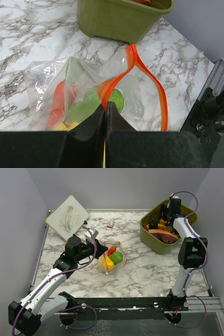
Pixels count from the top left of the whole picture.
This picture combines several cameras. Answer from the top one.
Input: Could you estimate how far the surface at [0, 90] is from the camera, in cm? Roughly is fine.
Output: About 34 cm.
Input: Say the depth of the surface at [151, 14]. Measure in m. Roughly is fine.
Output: About 0.41 m.
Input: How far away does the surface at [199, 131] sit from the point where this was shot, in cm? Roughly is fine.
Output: About 47 cm.
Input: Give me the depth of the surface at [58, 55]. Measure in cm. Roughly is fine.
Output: About 43 cm.
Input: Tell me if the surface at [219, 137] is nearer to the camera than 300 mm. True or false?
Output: False.
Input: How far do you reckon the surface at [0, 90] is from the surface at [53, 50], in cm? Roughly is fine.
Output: About 17 cm.
